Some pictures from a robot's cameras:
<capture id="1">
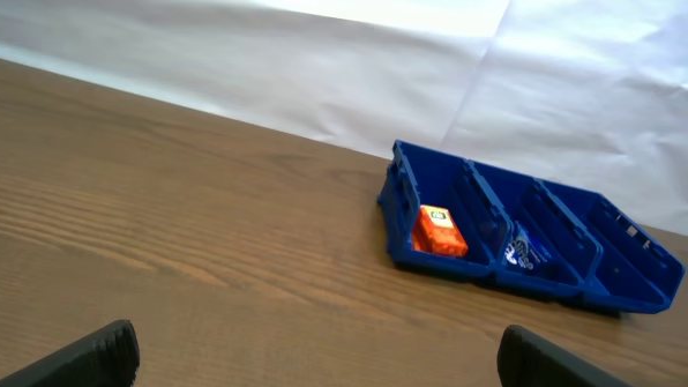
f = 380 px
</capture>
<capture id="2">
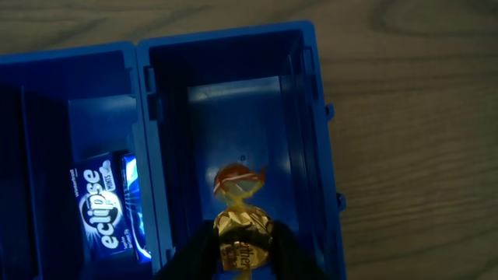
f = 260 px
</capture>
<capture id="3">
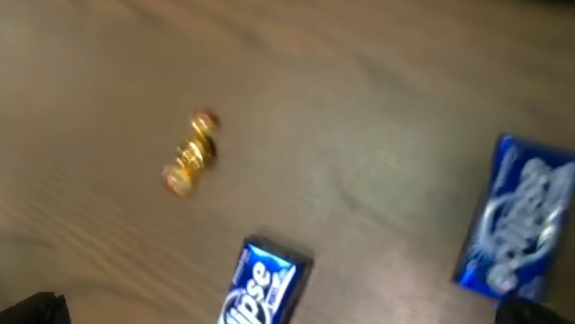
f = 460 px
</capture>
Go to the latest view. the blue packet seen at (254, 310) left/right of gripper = left
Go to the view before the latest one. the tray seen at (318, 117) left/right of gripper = right
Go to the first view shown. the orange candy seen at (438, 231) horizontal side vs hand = right
